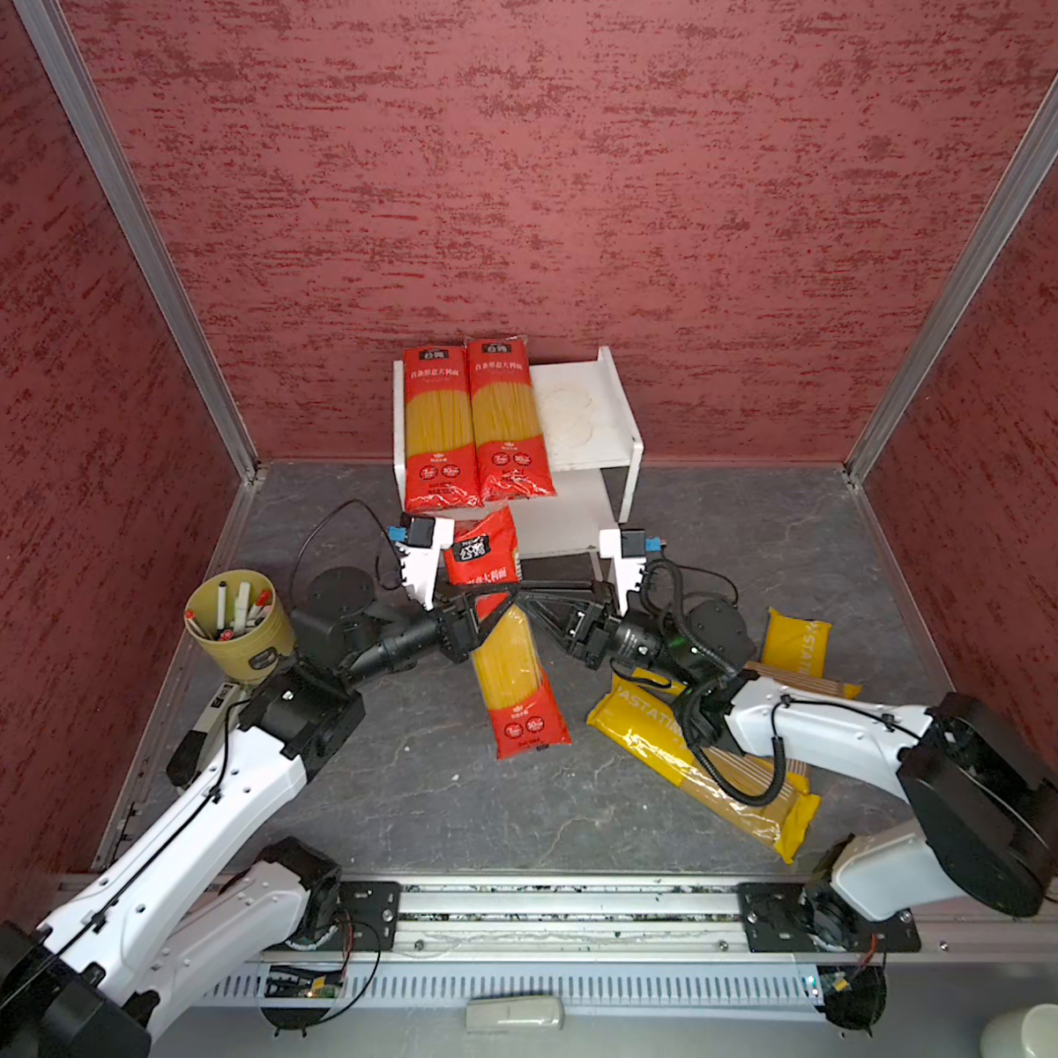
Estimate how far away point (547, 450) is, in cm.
78.0
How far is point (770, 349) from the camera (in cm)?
106.4
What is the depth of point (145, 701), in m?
0.942
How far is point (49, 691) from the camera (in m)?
0.753
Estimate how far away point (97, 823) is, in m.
0.848
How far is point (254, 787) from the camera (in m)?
0.488
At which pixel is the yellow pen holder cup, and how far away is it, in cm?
(222, 607), 89.7 cm
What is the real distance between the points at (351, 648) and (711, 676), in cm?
33.8
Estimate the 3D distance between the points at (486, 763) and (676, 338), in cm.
71.8
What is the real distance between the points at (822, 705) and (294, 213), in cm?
89.7
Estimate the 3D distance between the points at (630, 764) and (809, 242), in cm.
78.7
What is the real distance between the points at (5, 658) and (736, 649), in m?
0.764
